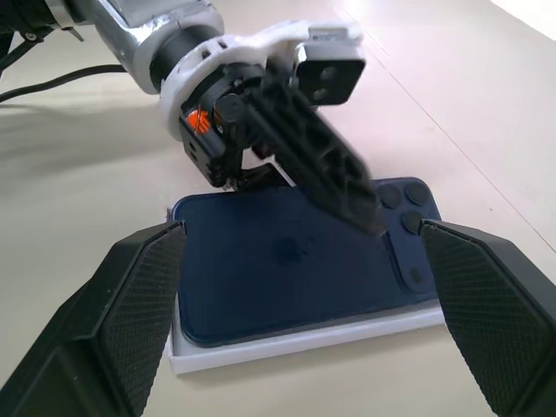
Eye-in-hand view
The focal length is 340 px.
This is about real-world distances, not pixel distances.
Work out how far point (321, 73) is from point (263, 35). Reply in plain English.
approx 4.0 centimetres

depth from camera for point (139, 276)
Reply in plain English.
Its depth is about 6.9 centimetres.

How far is point (230, 38) from me, looking through this camera? Reply in plain English.
Roughly 17.7 centimetres from the viewpoint.

Estimate how far from the lens point (321, 73) is. Reply in plain English.
Maybe 18.1 centimetres.

how far away is point (315, 364) from the camera in this shot
Reply in plain English.
About 16.6 centimetres from the camera.

Looking at this photo, what's the depth of point (419, 361)? Reply in plain English.
The camera is 17.0 centimetres from point (419, 361).

camera to point (263, 35) distance pls
Reply in plain English.
The depth is 18.9 centimetres.

